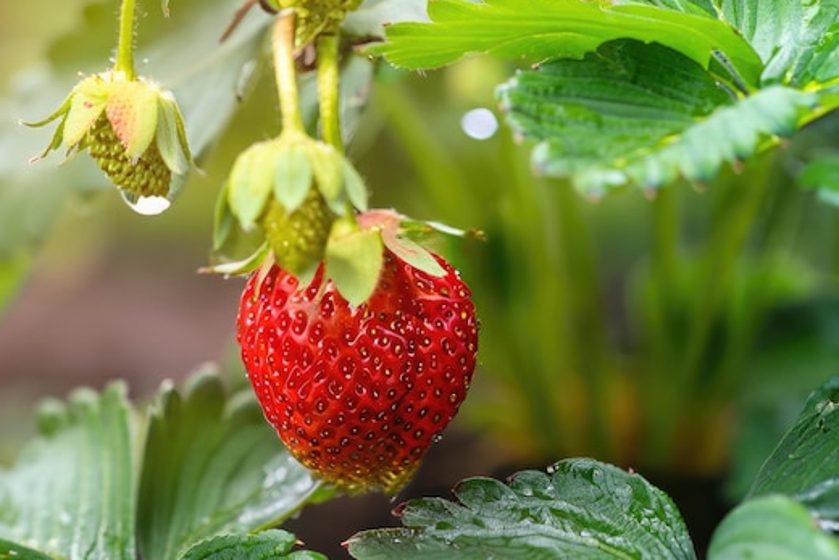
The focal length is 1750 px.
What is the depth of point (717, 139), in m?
0.23
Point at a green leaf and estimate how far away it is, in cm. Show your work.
Pixel: (557, 33)
Edges: (386, 29), (754, 52)
Apparent span = sqrt((754 - 386)^2 + (52 - 29)^2) = 369 px
Physical span: about 5.2 cm
Depth = focal length * physical span / apparent span = 1750 * 5.2 / 369 = 24.7 cm
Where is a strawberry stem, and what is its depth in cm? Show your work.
Pixel: (286, 73)
Edges: (281, 15), (291, 129)
Apparent span = sqrt((291 - 281)^2 + (129 - 15)^2) = 114 px
Physical span: about 1.7 cm
Depth = focal length * physical span / apparent span = 1750 * 1.7 / 114 = 26.1 cm
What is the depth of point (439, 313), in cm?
26.0
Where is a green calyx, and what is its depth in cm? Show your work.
Pixel: (125, 131)
Edges: (66, 99), (189, 168)
Apparent span = sqrt((189 - 66)^2 + (168 - 99)^2) = 141 px
Physical span: about 2.1 cm
Depth = focal length * physical span / apparent span = 1750 * 2.1 / 141 = 26.1 cm
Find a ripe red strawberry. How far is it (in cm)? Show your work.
Pixel: (360, 368)
Edges: (244, 362), (470, 371)
Apparent span = sqrt((470 - 244)^2 + (371 - 362)^2) = 226 px
Physical span: about 3.4 cm
Depth = focal length * physical span / apparent span = 1750 * 3.4 / 226 = 26.3 cm
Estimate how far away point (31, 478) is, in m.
0.34
